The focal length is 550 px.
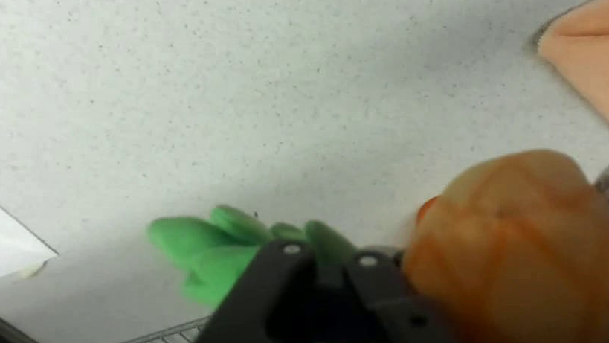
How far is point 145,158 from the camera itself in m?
0.419

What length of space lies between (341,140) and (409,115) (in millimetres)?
53

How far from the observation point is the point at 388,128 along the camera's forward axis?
1.299 feet

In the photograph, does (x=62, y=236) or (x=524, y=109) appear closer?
(x=524, y=109)

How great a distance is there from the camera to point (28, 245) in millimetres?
483

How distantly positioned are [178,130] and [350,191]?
14.0 centimetres

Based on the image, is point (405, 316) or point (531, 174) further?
point (531, 174)

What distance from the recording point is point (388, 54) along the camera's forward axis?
357 mm

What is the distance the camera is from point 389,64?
0.362m

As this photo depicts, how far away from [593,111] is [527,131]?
4.8 centimetres

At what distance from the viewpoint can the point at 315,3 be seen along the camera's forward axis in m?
0.336

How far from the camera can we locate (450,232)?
0.119 meters

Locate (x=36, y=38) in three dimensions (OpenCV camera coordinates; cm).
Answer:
(-16.6, -8.3, 35.7)

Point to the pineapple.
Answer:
[523, 262]

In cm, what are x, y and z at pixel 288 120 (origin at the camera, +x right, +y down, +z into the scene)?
(-1.1, -3.6, 39.4)

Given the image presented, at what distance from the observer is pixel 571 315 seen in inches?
3.87

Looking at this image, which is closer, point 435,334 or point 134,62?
point 435,334

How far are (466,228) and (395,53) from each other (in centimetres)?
25.7
